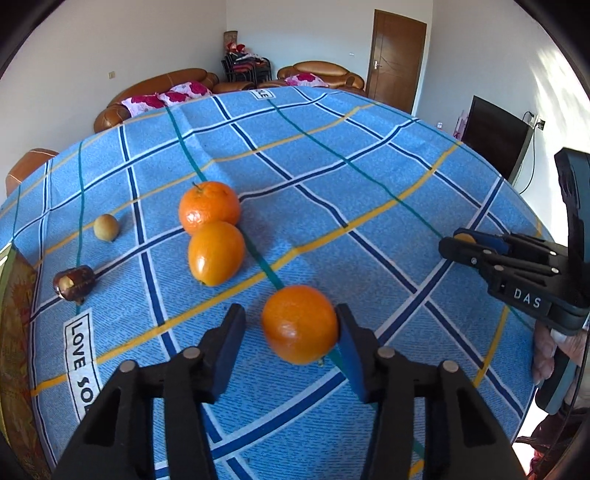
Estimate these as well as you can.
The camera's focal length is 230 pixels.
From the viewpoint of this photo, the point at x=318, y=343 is 10 centimeters away.
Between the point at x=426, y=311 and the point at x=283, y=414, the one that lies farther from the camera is the point at x=426, y=311.
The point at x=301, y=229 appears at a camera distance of 17 centimeters.
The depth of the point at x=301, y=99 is 33 centimeters.
